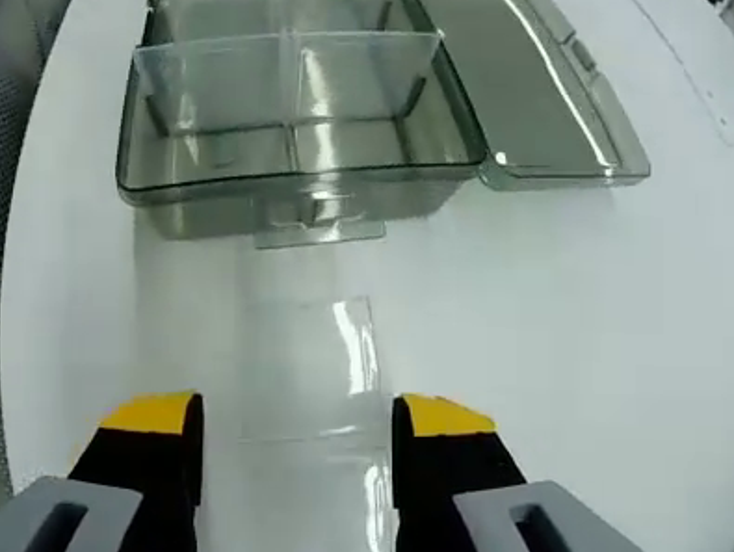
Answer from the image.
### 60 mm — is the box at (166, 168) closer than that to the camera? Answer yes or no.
No.

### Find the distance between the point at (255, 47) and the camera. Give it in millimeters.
From where the picture was taken, the point at (255, 47) is about 111 mm away.

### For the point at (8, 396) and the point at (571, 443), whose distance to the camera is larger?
Of the point at (8, 396) and the point at (571, 443), the one sitting further away is the point at (571, 443).

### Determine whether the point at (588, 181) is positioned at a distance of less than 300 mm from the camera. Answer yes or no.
Yes.

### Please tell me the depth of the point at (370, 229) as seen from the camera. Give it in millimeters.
The camera depth at the point at (370, 229) is 110 mm.

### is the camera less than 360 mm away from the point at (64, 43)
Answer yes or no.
Yes.

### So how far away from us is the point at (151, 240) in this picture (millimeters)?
Relative to the camera, the point at (151, 240) sits at a depth of 135 mm.

